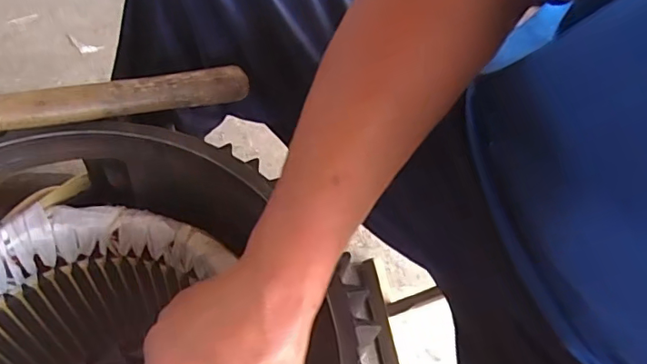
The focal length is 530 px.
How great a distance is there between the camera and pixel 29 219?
40.1 centimetres

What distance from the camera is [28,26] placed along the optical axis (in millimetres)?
995

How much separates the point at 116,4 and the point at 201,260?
2.755 ft

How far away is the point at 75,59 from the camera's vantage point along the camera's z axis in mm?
961

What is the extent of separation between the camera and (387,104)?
0.974 feet

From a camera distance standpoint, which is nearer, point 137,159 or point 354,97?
point 354,97

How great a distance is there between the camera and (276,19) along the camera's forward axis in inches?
17.12

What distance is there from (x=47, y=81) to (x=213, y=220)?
2.215 feet

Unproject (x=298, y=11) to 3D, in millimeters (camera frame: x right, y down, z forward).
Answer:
(-22, -142, 435)

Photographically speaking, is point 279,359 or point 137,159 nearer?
point 279,359

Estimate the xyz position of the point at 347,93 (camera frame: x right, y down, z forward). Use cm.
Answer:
(1.2, -5.0, 29.9)

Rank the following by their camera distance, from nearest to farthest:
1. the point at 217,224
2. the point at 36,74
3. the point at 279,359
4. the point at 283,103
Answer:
the point at 279,359 → the point at 217,224 → the point at 283,103 → the point at 36,74

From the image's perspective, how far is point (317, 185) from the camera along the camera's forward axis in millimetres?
287

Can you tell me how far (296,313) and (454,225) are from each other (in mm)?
174

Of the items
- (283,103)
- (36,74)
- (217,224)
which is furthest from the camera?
(36,74)

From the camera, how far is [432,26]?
0.969 feet

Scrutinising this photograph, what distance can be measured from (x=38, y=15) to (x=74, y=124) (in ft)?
2.690

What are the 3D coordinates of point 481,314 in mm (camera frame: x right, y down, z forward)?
(112, 96, 408)

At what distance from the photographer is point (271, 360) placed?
0.915 ft

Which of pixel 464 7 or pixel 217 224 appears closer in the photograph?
pixel 464 7

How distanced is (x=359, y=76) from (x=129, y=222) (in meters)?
0.234

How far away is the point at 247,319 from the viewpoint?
278 millimetres

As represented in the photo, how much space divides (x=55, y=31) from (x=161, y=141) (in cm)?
81.5
